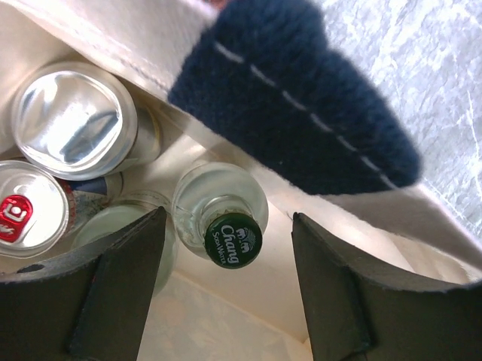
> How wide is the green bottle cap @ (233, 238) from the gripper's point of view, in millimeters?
Edge to edge, the green bottle cap @ (233, 238) spans 26 millimeters.
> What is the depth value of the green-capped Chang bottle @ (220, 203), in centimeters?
In this image, the depth of the green-capped Chang bottle @ (220, 203) is roughly 15.2 centimeters.
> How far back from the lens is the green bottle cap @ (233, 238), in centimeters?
Seen from the camera, the green bottle cap @ (233, 238) lies at a depth of 13.4 centimeters.
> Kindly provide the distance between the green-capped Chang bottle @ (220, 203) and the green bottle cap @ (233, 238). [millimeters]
Measured point to point, the green-capped Chang bottle @ (220, 203) and the green bottle cap @ (233, 238) are 24 millimeters apart.
